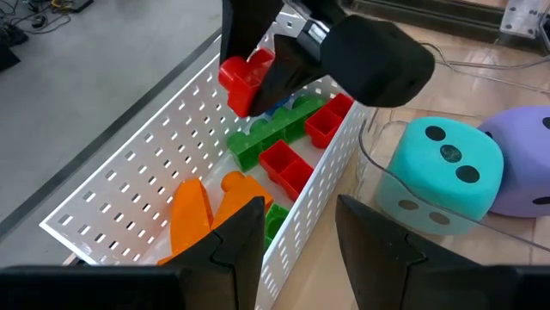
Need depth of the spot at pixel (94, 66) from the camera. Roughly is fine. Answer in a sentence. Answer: Measured from the camera, the spot at pixel (94, 66) is 185 centimetres away.
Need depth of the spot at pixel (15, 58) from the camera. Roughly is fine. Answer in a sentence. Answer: Measured from the camera, the spot at pixel (15, 58) is 191 centimetres away.
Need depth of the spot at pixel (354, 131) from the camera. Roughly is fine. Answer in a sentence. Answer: Measured from the camera, the spot at pixel (354, 131) is 27 centimetres away.
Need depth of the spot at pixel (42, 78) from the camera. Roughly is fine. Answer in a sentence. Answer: Measured from the camera, the spot at pixel (42, 78) is 182 centimetres away.
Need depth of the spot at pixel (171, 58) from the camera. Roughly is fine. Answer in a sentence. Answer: Measured from the camera, the spot at pixel (171, 58) is 185 centimetres away.
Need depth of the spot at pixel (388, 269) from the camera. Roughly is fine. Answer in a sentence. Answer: Measured from the camera, the spot at pixel (388, 269) is 7 centimetres away.
